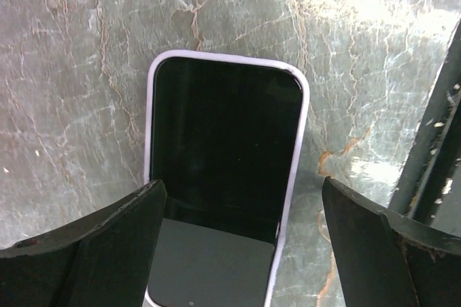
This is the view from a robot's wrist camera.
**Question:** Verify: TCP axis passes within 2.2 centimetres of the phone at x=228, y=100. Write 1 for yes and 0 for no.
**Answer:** 0

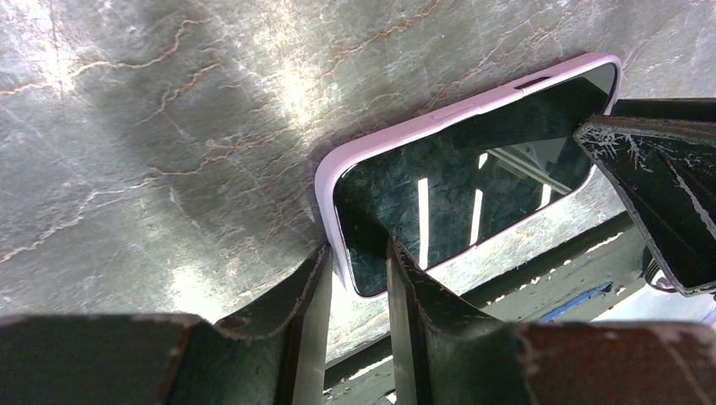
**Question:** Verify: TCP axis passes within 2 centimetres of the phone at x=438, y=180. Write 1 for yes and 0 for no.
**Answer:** 0

